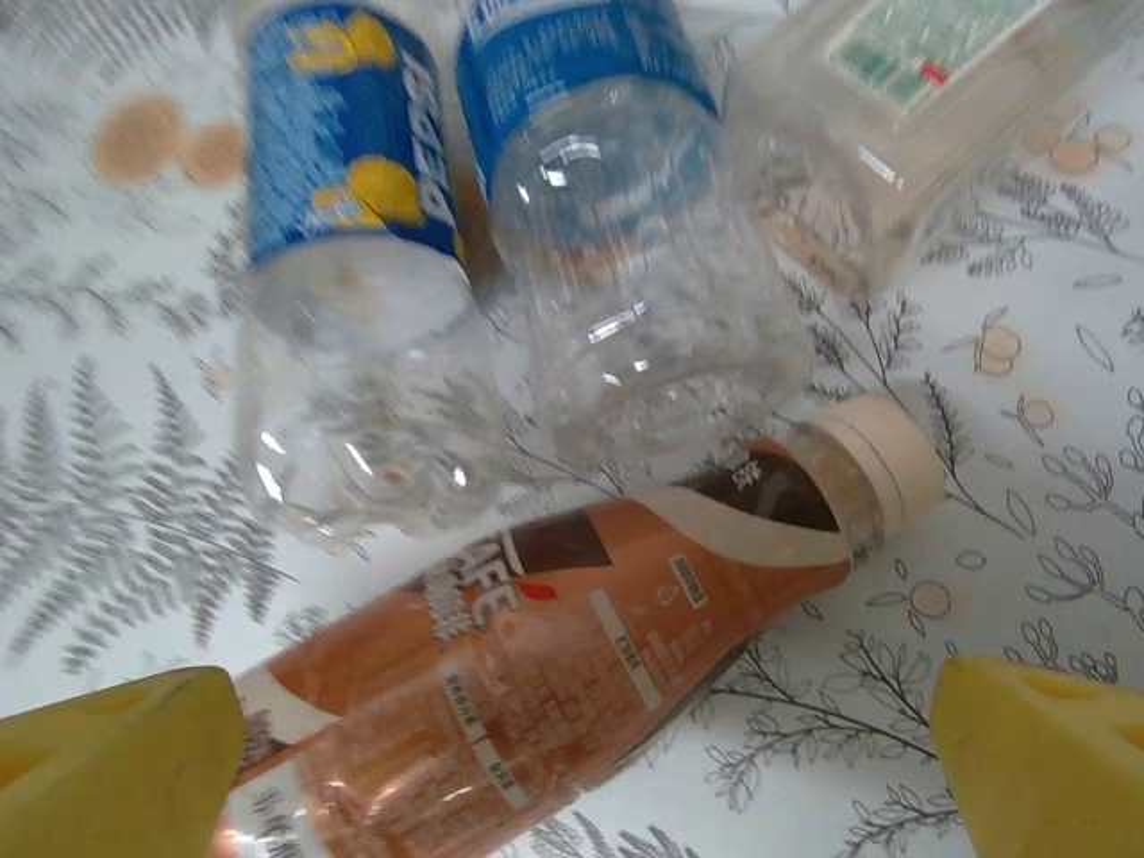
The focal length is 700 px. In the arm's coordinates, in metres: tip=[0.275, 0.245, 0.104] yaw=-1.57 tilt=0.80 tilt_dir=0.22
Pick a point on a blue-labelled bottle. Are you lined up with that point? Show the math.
Blue-labelled bottle: pixel (669, 338)
Spot straight below the gripper: (629, 687)
Offset right in the picture ≈ 0.012 m
Offset up in the picture ≈ 0.067 m
Picture right, in the arm's axes = (cos(yaw), sin(yaw)) = (cos(-1.57), sin(-1.57)) = (0.001, -1.000)
Picture up, in the arm's axes = (-sin(yaw), cos(yaw)) = (1.000, 0.001)
Move = offset right × picture right + offset up × picture up = 0.012 × (0.001, -1.000) + 0.067 × (1.000, 0.001) = (0.067, -0.012) m
Goal = tip + move = (0.275, 0.245) + (0.067, -0.012) = (0.342, 0.233) m
Length of the move = √(0.067² + (-0.012)²) = 0.068 m
Lined up (within 0.02 m)? 0.068 ≥ 0.02, so no
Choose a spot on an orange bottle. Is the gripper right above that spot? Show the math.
Orange bottle: pixel (451, 714)
Spot straight below the gripper: (629, 687)
Offset right in the picture ≈ -0.031 m
Offset up in the picture ≈ -0.004 m
Picture right, in the arm's axes = (cos(yaw), sin(yaw)) = (cos(-1.57), sin(-1.57)) = (0.001, -1.000)
Picture up, in the arm's axes = (-sin(yaw), cos(yaw)) = (1.000, 0.001)
Move = offset right × picture right + offset up × picture up = -0.031 × (0.001, -1.000) + (-0.004) × (1.000, 0.001) = (-0.004, 0.031) m
Goal = tip + move = (0.275, 0.245) + (-0.004, 0.031) = (0.271, 0.276) m
Length of the move = √((-0.004)² + 0.031²) = 0.031 m
Lined up (within 0.02 m)? 0.031 ≥ 0.02, so no
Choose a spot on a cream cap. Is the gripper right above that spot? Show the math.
Cream cap: pixel (891, 447)
Spot straight below the gripper: (629, 687)
Offset right in the picture ≈ 0.056 m
Offset up in the picture ≈ 0.047 m
Picture right, in the arm's axes = (cos(yaw), sin(yaw)) = (cos(-1.57), sin(-1.57)) = (0.001, -1.000)
Picture up, in the arm's axes = (-sin(yaw), cos(yaw)) = (1.000, 0.001)
Move = offset right × picture right + offset up × picture up = 0.056 × (0.001, -1.000) + 0.047 × (1.000, 0.001) = (0.047, -0.056) m
Goal = tip + move = (0.275, 0.245) + (0.047, -0.056) = (0.322, 0.189) m
Length of the move = √(0.047² + (-0.056)²) = 0.073 m
Lined up (within 0.02 m)? 0.073 ≥ 0.02, so no
